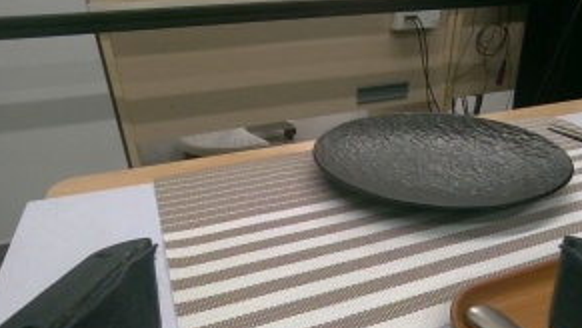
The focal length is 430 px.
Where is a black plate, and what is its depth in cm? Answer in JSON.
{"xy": [437, 161], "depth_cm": 38.0}
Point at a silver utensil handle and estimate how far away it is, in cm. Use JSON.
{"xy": [495, 327], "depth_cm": 20.4}
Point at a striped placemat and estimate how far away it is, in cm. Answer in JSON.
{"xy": [319, 275], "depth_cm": 25.6}
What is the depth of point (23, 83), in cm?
114.3
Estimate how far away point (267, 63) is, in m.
1.36
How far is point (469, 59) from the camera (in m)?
1.61
